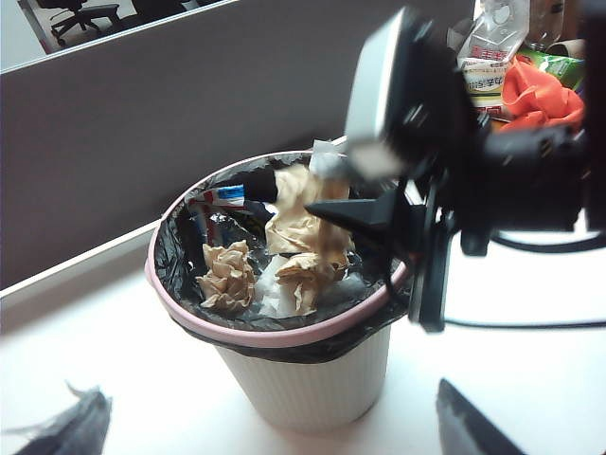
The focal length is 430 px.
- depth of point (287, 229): 38 centimeters.
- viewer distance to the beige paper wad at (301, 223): 38 centimeters.
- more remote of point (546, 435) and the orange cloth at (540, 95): The orange cloth at (540, 95).
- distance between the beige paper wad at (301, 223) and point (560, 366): 40 centimeters.
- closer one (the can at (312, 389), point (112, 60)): The can at (312, 389).
